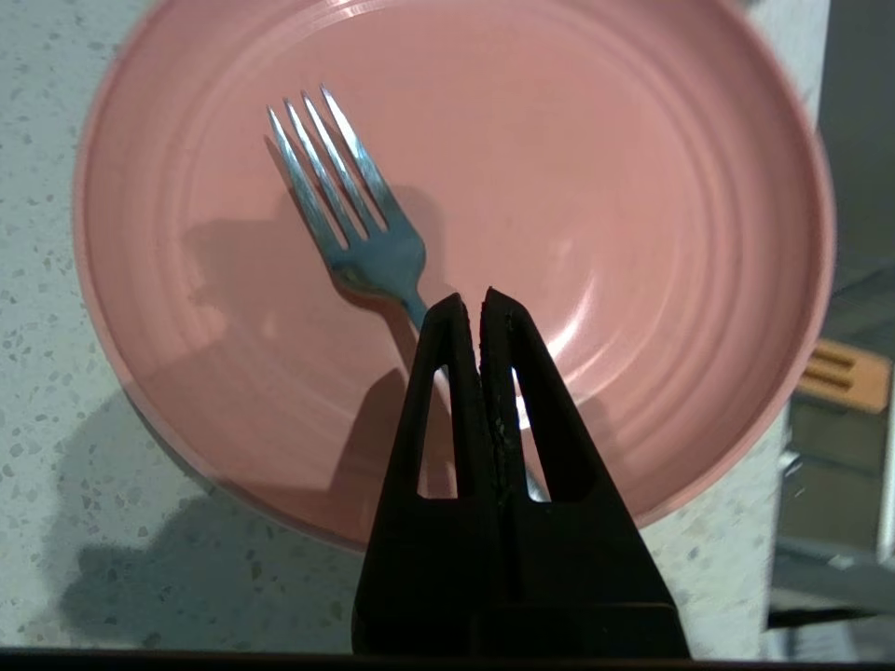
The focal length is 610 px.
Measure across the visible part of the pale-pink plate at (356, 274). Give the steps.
True size ≈ 19.2 cm
Edges: (79, 274), (830, 274)
Size in pixels = 830 − 79 = 751 px
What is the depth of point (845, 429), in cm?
47.1
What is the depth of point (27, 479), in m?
0.164
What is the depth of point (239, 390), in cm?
16.1
